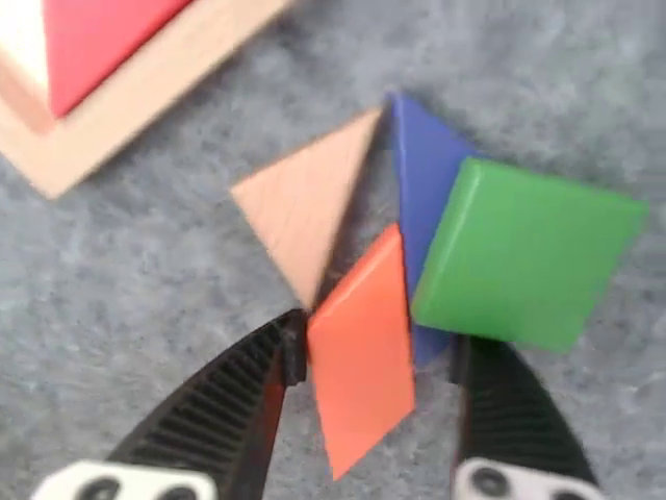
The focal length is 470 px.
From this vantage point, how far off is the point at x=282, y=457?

about 14.5 centimeters

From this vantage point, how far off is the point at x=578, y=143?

about 9.7 centimeters

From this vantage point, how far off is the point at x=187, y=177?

about 10.5 centimeters

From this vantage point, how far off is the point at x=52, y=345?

about 12.9 centimeters

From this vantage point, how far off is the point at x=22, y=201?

about 10.9 centimeters

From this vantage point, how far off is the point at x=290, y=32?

about 9.0 centimeters

